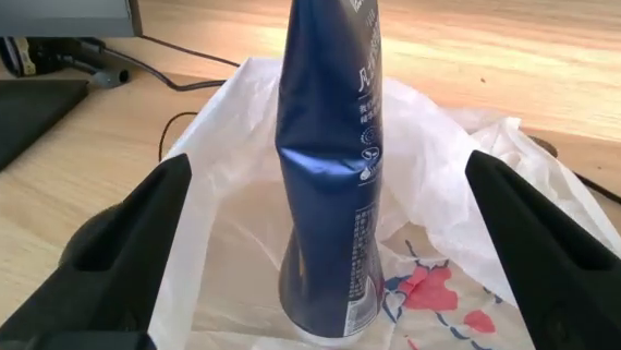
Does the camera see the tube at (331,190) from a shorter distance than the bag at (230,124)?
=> yes
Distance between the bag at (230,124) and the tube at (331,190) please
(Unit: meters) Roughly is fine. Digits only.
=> 0.09
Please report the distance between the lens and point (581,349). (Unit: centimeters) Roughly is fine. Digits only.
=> 7
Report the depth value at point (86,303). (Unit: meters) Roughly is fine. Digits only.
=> 0.06
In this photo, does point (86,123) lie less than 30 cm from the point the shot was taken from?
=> no
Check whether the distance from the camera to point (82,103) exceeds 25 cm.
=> yes
